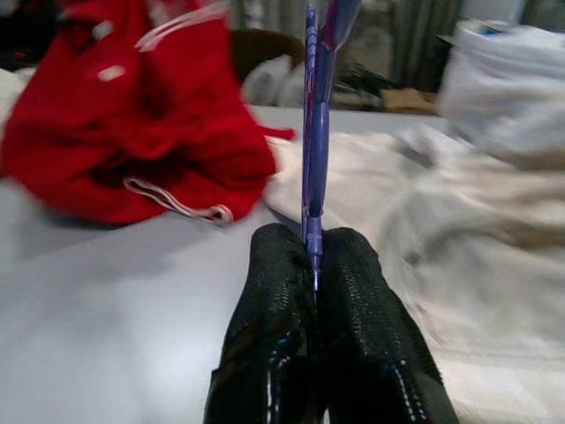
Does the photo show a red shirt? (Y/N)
Y

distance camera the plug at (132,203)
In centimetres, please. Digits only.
no plug in this image

